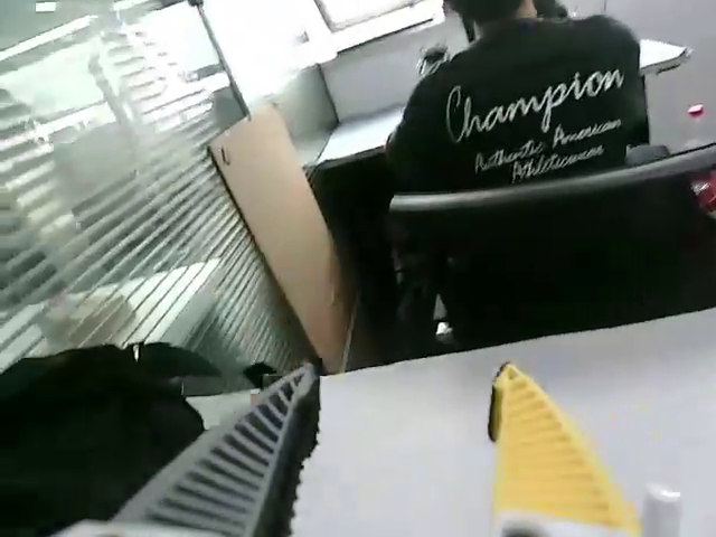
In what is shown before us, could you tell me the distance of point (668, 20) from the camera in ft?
5.723

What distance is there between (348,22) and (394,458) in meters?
1.720

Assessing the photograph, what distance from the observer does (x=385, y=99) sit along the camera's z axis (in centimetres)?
188.7

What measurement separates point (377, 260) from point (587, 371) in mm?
1263

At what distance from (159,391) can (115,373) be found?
0.051 m

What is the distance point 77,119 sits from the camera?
0.729 metres

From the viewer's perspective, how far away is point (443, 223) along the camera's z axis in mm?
572

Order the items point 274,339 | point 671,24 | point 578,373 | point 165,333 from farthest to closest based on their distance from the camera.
point 671,24, point 274,339, point 165,333, point 578,373

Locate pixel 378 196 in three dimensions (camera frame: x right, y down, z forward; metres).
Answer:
(0.062, -0.234, 1.626)

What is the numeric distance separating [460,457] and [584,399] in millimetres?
131

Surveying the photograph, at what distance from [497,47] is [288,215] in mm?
603

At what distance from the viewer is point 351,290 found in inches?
58.86

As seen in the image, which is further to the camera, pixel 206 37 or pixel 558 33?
pixel 206 37

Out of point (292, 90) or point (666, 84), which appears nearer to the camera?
point (292, 90)

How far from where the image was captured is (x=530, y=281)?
64.2 cm

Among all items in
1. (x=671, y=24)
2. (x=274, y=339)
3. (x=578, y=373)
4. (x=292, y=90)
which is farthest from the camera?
(x=671, y=24)

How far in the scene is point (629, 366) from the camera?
50.1 centimetres

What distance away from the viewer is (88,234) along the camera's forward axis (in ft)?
2.281

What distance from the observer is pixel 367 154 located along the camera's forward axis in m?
1.499

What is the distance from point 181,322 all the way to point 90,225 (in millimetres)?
204

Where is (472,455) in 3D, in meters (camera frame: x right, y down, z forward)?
(0.105, 0.173, 0.468)

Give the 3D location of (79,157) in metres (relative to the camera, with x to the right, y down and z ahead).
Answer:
(-0.395, -0.158, 0.716)

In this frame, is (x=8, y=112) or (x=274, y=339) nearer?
(x=8, y=112)
